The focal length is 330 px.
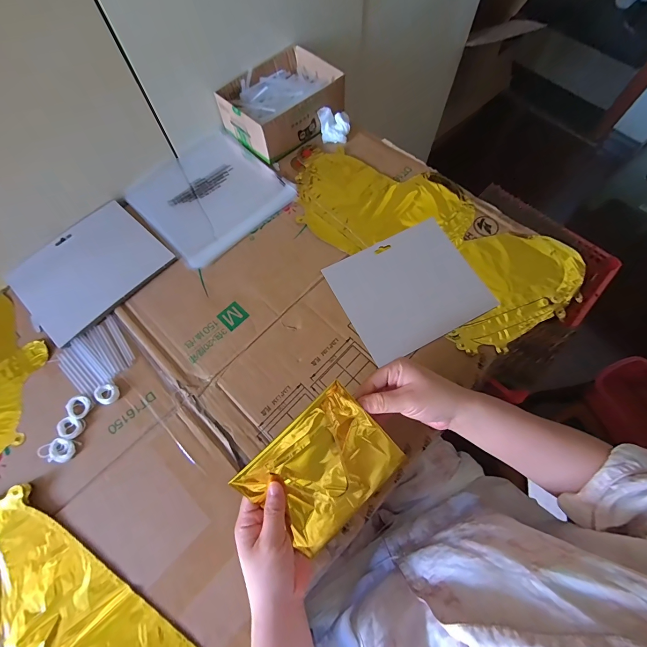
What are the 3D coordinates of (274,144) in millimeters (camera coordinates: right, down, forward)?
(-82, -295, 540)

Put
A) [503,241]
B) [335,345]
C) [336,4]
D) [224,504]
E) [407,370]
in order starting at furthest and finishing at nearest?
[336,4] > [503,241] > [335,345] > [224,504] > [407,370]

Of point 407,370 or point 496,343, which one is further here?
point 496,343

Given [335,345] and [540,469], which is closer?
[540,469]

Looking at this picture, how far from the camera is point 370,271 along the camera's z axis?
485 mm

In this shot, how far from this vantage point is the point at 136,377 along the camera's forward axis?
426mm

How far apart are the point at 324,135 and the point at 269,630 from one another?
0.665 metres

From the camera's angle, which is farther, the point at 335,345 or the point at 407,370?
the point at 335,345

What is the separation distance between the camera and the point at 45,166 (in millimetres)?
515

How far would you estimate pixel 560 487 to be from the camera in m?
0.341

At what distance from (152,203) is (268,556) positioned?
522mm

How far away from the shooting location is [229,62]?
0.596 m

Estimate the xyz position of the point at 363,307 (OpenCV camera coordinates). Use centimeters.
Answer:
(6.0, -2.4, 48.2)

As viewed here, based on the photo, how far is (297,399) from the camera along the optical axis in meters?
0.413

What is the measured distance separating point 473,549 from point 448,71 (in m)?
1.374

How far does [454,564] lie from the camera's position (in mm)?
307

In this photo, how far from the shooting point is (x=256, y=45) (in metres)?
0.586

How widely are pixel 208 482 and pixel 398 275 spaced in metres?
0.369

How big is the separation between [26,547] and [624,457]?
61.8 centimetres

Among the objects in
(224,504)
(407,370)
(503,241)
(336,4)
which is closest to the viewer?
(407,370)

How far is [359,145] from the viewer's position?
580 millimetres

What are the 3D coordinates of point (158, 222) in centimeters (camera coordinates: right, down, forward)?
(-25.9, -15.9, 51.2)

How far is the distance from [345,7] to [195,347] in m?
0.671
